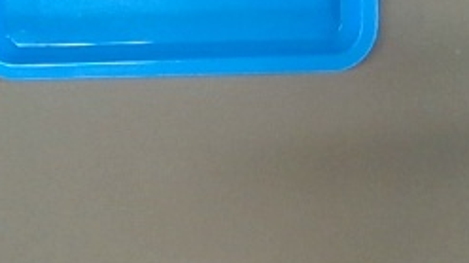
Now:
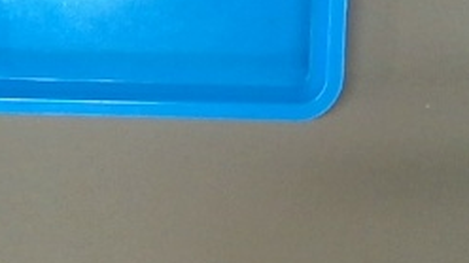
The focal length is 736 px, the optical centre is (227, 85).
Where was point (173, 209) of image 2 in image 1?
[211, 167]
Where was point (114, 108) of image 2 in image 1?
[150, 68]
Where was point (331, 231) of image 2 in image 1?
[368, 180]
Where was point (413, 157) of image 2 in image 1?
[445, 103]
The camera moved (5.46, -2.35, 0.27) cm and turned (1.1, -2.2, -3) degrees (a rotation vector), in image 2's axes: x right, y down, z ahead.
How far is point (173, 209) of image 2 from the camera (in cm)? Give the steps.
Same point in image 1: (211, 167)
Lens distortion: small
Without the rotation = (211, 167) rotated by (-1.1, 2.2, 3) degrees = (235, 181)
Shift in x = 235 - 173 = 62 px
Pixels from centre = 235 - 227 = 8 px
Depth = (focal length · move right - pixels from centre · move ahead) / shift = (736 · 5.46 - 8 · 0.27) / 62 = (4018.56 - 2.16) / 62 = 4016.4 / 62 = 64.8 cm
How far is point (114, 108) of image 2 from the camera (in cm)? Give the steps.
Same point in image 1: (150, 68)
Lens distortion: small
Without the rotation = (150, 68) rotated by (-1.1, 2.2, 3) degrees = (179, 79)
Shift in x = 179 - 114 = 65 px
Pixels from centre = 179 - 227 = -48 px
Depth = (focal length · move right - pixels from centre · move ahead) / shift = (736 · 5.46 - (-48) · 0.27) / 65 = (4018.56 - (-12.96)) / 65 = 4031.52 / 65 = 62.0 cm
